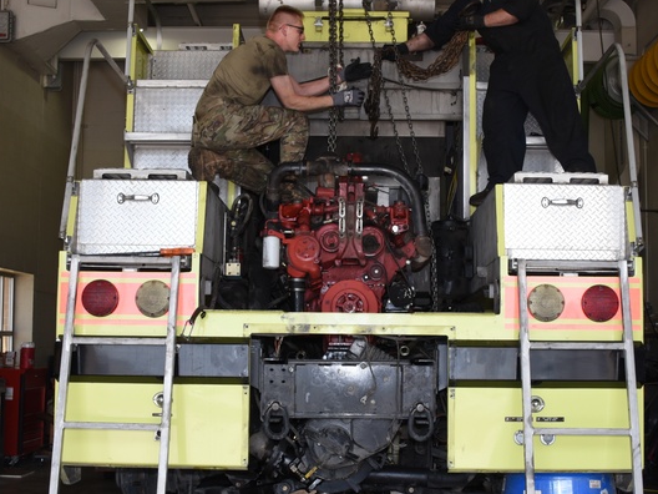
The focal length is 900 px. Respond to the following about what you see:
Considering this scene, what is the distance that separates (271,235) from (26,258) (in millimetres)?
7802

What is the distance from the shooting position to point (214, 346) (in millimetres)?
4030

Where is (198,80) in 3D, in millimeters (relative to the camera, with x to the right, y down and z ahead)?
(-874, -1117, 6109)

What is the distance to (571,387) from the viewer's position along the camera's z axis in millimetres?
3889

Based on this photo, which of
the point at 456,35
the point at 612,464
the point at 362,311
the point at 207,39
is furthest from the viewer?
the point at 207,39

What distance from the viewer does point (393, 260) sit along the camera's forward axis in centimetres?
477

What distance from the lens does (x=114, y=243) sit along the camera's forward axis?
4083mm

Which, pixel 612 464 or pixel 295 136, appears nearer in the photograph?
pixel 612 464

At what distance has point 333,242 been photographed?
4.66 m

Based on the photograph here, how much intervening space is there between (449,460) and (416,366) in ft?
1.80

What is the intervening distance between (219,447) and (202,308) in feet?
2.03

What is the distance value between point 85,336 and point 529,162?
297 cm

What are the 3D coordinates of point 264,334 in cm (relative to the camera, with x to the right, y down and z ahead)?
(-29, 40, 411)

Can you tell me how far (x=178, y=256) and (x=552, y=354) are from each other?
1.73 metres

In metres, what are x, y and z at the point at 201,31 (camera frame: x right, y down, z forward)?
(-1.55, -2.61, 11.05)

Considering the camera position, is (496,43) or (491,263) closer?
(491,263)

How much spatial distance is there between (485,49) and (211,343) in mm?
3021

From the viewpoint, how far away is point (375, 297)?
458cm

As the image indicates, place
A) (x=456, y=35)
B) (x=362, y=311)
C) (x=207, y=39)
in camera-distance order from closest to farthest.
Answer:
(x=362, y=311) < (x=456, y=35) < (x=207, y=39)

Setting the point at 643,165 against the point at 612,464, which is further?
the point at 643,165

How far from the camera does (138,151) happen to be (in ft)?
20.1

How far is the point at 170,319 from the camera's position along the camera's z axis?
396 cm

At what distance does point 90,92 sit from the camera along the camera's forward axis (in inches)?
560
